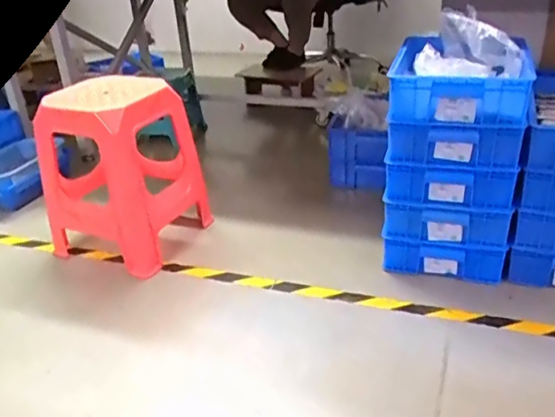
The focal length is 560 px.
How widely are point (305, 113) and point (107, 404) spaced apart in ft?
4.409

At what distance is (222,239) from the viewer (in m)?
1.570

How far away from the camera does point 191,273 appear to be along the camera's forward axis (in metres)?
1.427

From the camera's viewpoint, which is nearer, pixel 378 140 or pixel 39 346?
pixel 39 346

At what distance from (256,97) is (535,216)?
1.287 metres

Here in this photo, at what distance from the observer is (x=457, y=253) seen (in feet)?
4.363

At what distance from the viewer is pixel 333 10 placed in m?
2.222

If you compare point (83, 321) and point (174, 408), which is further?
point (83, 321)

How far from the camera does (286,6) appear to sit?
2053 millimetres

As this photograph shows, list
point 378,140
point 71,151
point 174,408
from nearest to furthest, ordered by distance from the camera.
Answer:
point 174,408 → point 378,140 → point 71,151

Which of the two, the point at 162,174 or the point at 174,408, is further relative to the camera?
the point at 162,174

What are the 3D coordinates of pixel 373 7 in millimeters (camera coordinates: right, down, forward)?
(367, -766, 2121)

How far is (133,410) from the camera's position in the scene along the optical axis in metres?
1.083

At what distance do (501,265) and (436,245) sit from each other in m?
0.157

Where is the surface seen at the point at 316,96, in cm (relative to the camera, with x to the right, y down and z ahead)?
(14.1, -40.6, 201.2)

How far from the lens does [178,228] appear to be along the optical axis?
1632mm

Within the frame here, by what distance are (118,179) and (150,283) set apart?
29.3 centimetres

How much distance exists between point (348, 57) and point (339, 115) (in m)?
0.922

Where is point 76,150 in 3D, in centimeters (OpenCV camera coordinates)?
(-72.2, -21.0, 199.9)

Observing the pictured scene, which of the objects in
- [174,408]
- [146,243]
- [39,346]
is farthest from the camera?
[146,243]

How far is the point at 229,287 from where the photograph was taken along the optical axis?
55.00 inches

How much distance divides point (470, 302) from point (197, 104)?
1307 millimetres

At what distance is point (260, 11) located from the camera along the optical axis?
88.18 inches
